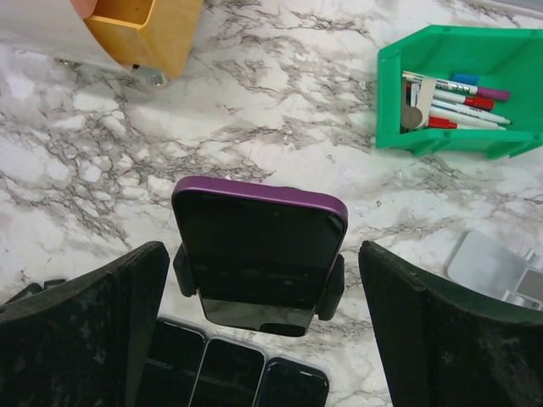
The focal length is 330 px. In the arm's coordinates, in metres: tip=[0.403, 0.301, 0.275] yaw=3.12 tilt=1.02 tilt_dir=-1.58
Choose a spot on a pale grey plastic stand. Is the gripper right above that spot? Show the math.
Pale grey plastic stand: pixel (484, 266)
Going straight down, the gripper lands at: (261, 249)
Offset right in the image ≈ 0.247 m
Offset up in the image ≈ -0.019 m
Image right, in the arm's axes = (cos(yaw), sin(yaw)) = (cos(3.12), sin(3.12)) = (-1.000, 0.022)
Image up, in the arm's axes = (-sin(yaw), cos(yaw)) = (-0.022, -1.000)
Move = offset right × image right + offset up × image up = 0.247 × (-1.000, 0.022) + (-0.019) × (-0.022, -1.000) = (-0.247, 0.024) m
Target = tip + move = (0.403, 0.301) + (-0.247, 0.024) = (0.156, 0.325) m
Length of the move = √((-0.247)² + 0.024²) = 0.248 m
Lined up (within 0.02 m)? 0.248 ≥ 0.02, so no
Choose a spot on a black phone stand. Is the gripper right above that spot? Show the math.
Black phone stand: pixel (331, 297)
Going straight down, the gripper lands at: (261, 249)
Offset right in the image ≈ 0.035 m
Offset up in the image ≈ -0.024 m
Image right, in the arm's axes = (cos(yaw), sin(yaw)) = (cos(3.12), sin(3.12)) = (-1.000, 0.022)
Image up, in the arm's axes = (-sin(yaw), cos(yaw)) = (-0.022, -1.000)
Move = offset right × image right + offset up × image up = 0.035 × (-1.000, 0.022) + (-0.024) × (-0.022, -1.000) = (-0.034, 0.025) m
Target = tip + move = (0.403, 0.301) + (-0.034, 0.025) = (0.369, 0.326) m
Length of the move = √((-0.034)² + 0.025²) = 0.042 m
Lined up (within 0.02 m)? 0.042 ≥ 0.02, so no
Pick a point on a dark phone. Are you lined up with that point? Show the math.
Dark phone: pixel (291, 383)
Going straight down, the gripper lands at: (261, 249)
Offset right in the image ≈ 0.018 m
Offset up in the image ≈ -0.148 m
Image right, in the arm's axes = (cos(yaw), sin(yaw)) = (cos(3.12), sin(3.12)) = (-1.000, 0.022)
Image up, in the arm's axes = (-sin(yaw), cos(yaw)) = (-0.022, -1.000)
Move = offset right × image right + offset up × image up = 0.018 × (-1.000, 0.022) + (-0.148) × (-0.022, -1.000) = (-0.015, 0.148) m
Target = tip + move = (0.403, 0.301) + (-0.015, 0.148) = (0.388, 0.449) m
Length of the move = √((-0.015)² + 0.148²) = 0.149 m
Lined up (within 0.02 m)? 0.149 ≥ 0.02, so no
